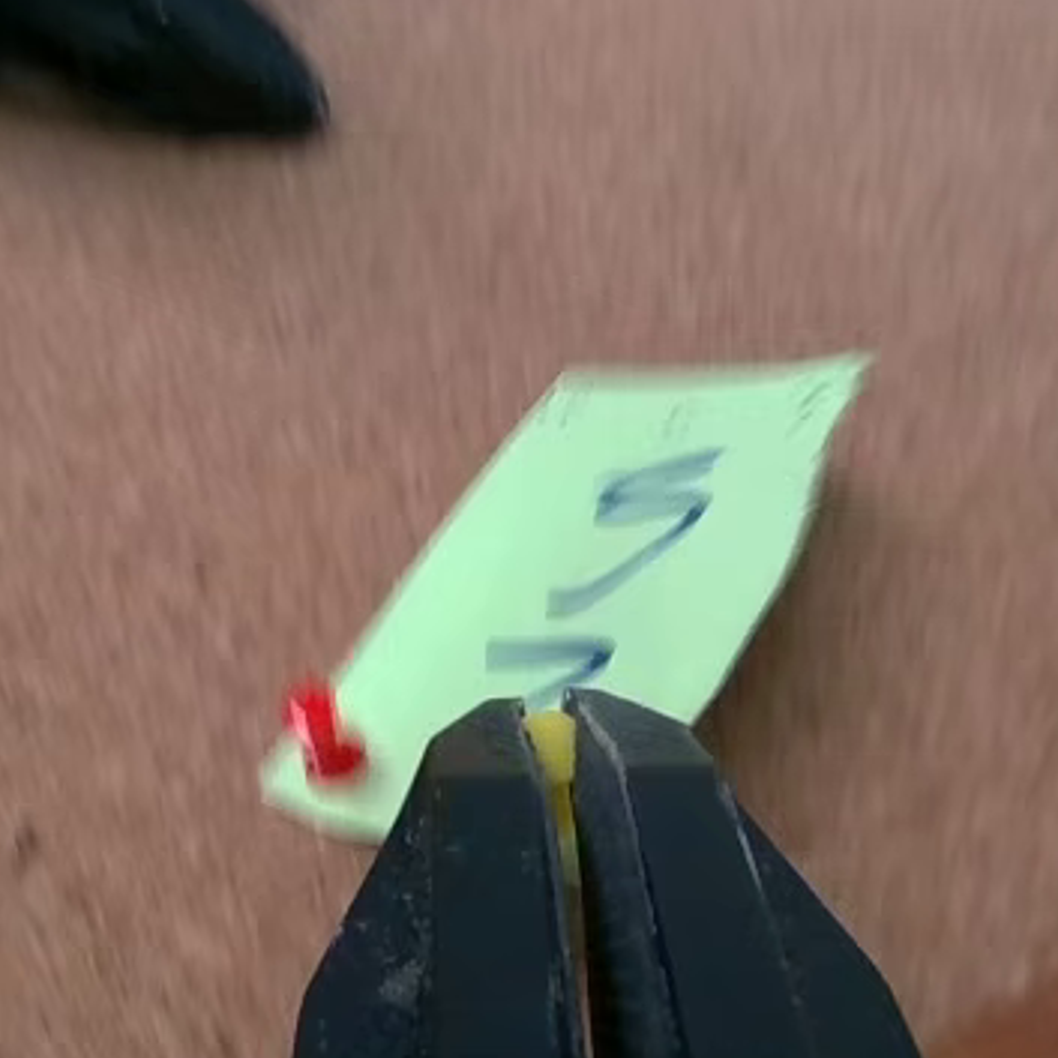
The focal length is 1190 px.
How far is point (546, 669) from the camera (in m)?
0.142
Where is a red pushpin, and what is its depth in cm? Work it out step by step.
Location: (334, 753)
Edge pixels: (304, 684), (343, 778)
Apparent size = √((343 - 304)² + (778 - 684)²) = 102 px
Physical size ≈ 1.2 cm
Distance from the camera = focal length · physical size / apparent size = 1190 · 1.2 / 102 = 14.0 cm
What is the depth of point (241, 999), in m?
0.124
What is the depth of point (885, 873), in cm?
12.8
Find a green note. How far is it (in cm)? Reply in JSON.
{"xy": [612, 558], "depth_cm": 15.2}
